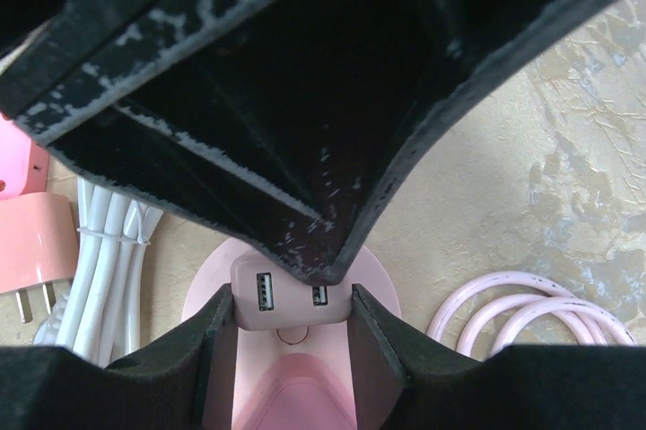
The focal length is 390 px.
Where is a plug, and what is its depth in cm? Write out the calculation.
Position in the image: (278, 304)
Edge pixels: (232, 290), (351, 290)
Size in pixels = 351 - 232 = 119 px
Physical size ~ 3.9 cm
Depth = focal length * physical size / size in pixels = 390 * 3.9 / 119 = 12.8 cm
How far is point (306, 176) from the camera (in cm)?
7.6
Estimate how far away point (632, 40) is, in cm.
23.0
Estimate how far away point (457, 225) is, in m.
0.214
